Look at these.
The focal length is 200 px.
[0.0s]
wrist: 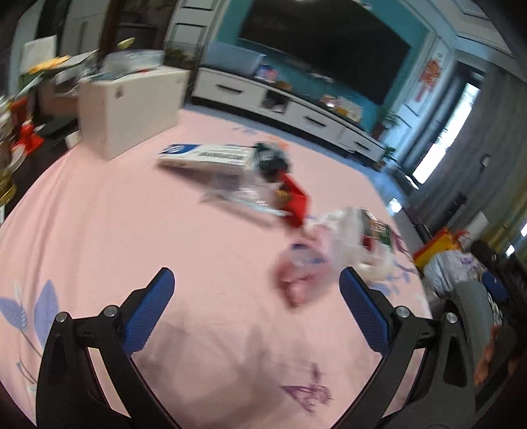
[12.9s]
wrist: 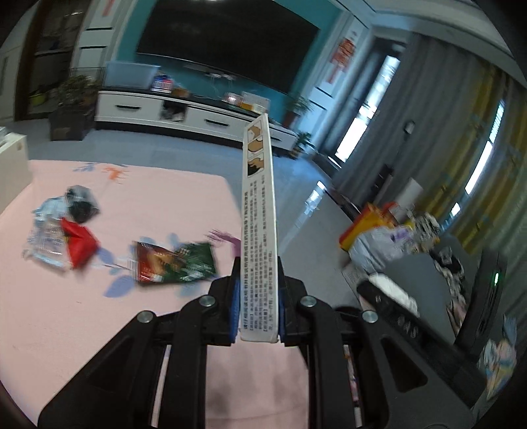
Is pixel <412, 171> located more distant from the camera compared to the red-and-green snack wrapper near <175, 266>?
yes
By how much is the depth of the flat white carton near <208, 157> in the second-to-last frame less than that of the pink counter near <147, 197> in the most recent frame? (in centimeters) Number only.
14.4
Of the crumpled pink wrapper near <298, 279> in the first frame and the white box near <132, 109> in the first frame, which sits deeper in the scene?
white box
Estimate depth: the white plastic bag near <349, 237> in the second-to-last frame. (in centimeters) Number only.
22.2
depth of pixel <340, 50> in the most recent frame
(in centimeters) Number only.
174.9
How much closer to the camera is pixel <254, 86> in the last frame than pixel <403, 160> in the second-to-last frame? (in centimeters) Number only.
44.1
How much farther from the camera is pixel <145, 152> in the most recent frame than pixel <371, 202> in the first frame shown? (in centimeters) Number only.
85.9
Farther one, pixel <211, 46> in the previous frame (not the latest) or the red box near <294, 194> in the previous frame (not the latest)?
pixel <211, 46> in the previous frame (not the latest)
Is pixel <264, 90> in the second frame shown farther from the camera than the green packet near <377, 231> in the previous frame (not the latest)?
yes
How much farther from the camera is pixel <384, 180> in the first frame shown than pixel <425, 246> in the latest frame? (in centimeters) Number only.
116.1
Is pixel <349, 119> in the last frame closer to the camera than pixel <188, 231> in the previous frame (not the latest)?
no
